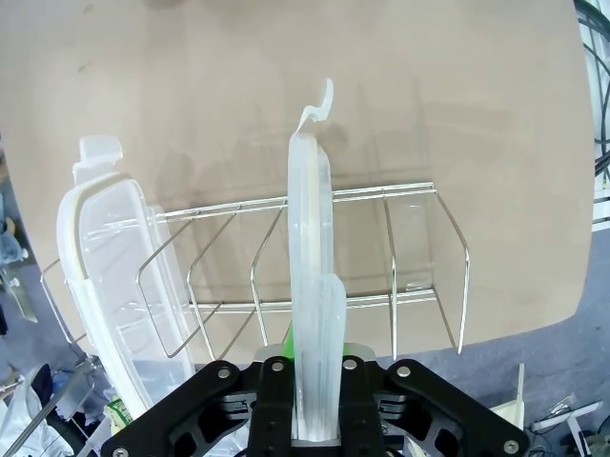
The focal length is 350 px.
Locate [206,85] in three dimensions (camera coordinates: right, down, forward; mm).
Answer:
(-74, -111, 240)

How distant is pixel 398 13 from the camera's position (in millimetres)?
201

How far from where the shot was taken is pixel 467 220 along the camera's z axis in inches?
9.73

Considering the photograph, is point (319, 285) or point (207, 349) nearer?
point (319, 285)

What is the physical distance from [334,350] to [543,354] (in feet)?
5.58

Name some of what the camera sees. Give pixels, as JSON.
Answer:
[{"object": "wire rack", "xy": [419, 248]}, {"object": "clear lid", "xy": [310, 238]}]

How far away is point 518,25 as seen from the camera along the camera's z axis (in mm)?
186

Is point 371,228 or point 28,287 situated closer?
point 371,228

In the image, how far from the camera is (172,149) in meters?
0.26

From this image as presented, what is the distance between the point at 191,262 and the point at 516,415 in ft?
5.44

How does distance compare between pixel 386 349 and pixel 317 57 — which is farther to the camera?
pixel 386 349

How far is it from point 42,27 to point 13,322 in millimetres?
2762

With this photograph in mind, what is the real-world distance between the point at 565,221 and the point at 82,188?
1.113 ft

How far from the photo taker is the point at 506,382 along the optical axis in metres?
1.34

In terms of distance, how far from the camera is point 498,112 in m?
0.21

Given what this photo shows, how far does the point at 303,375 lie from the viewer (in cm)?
9.4

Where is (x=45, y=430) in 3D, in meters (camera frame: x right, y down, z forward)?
(-1.758, 1.361, 1.567)

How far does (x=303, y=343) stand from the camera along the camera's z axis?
9.4cm
